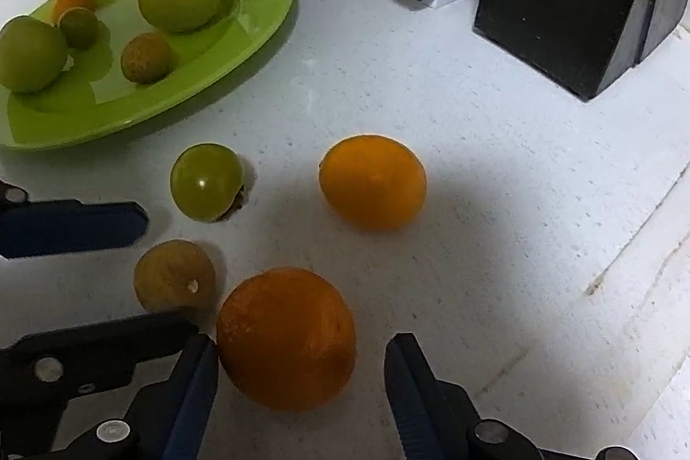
Quick one: is the small orange located at (284, 328) under 0.6 inches wide? Return a boolean.
False
Order the black knife block located at (583, 18) and the green plate located at (91, 101) by distance to the camera: which is closest? Reply in plain English.
The black knife block is closer.
